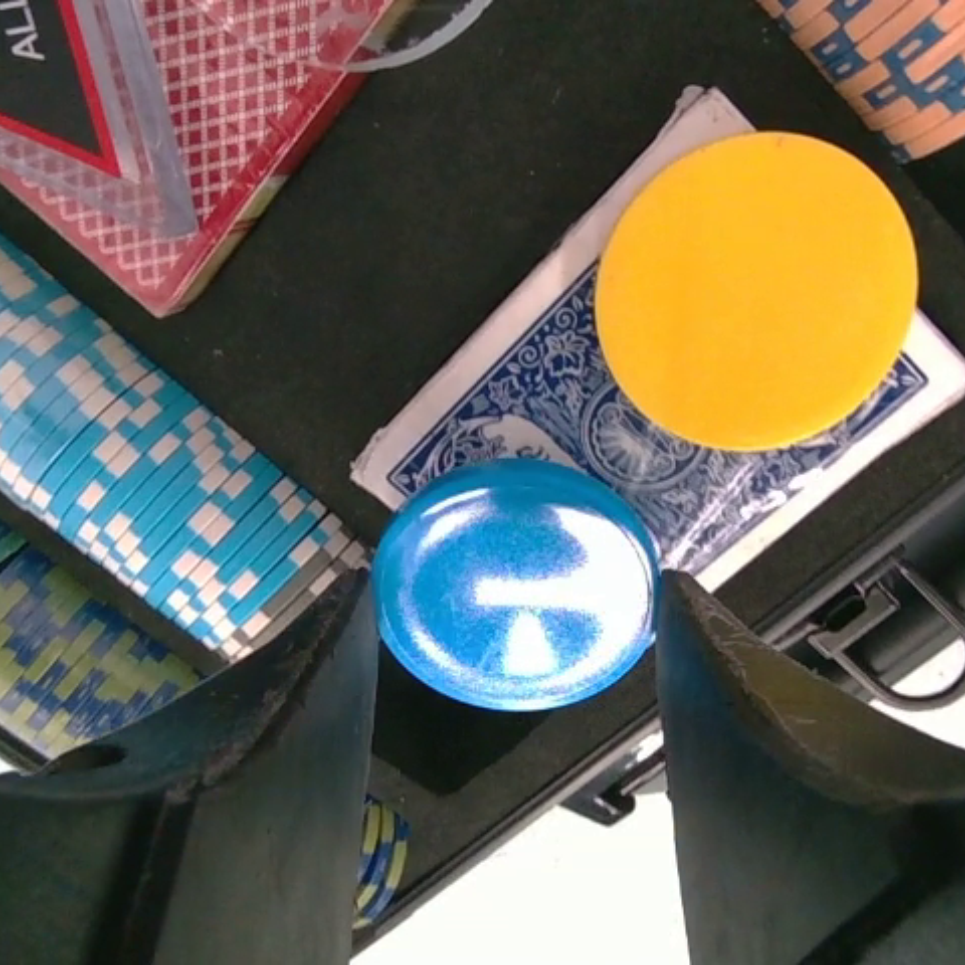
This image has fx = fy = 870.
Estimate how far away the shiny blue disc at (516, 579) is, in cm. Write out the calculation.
Actual span ≈ 4.5 cm
Edge pixels: (516, 459), (516, 712)
Apparent span = 712 - 459 = 253 px
Distance from the camera = focal length · actual span / apparent span = 870 · 4.5 / 253 = 15.5 cm
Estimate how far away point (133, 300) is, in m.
0.157
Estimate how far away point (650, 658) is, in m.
0.178
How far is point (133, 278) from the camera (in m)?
0.148
